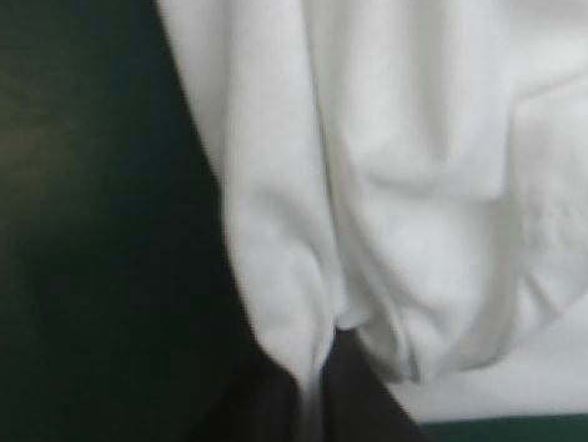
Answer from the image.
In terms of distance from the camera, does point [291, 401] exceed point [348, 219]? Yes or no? No.
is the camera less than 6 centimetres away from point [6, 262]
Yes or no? No.
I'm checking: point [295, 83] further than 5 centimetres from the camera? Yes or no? Yes.
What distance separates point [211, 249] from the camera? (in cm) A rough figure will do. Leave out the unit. 12
